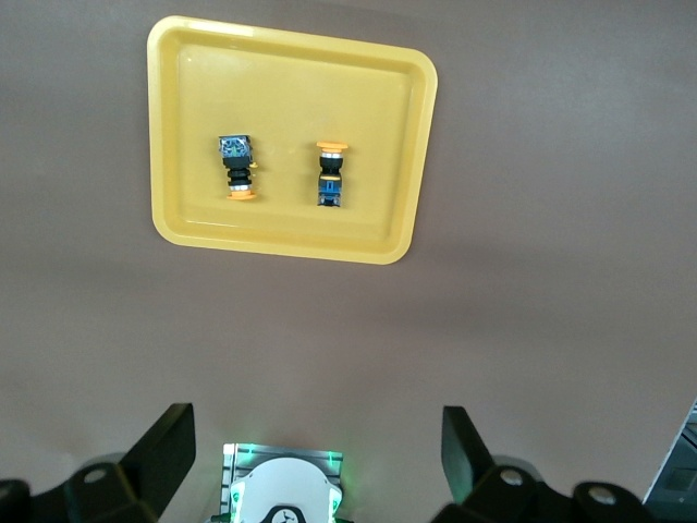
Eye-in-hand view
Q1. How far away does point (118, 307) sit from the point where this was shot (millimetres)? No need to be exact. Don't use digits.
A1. five hundred ninety-nine millimetres

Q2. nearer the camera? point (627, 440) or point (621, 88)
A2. point (621, 88)

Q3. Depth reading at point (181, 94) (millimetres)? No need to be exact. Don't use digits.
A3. five hundred twelve millimetres

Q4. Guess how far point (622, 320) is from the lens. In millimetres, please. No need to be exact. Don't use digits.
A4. six hundred forty-nine millimetres

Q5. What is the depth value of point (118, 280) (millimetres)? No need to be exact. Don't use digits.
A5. five hundred eighty-six millimetres

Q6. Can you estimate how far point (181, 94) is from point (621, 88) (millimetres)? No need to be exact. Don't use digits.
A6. five hundred fifty-five millimetres

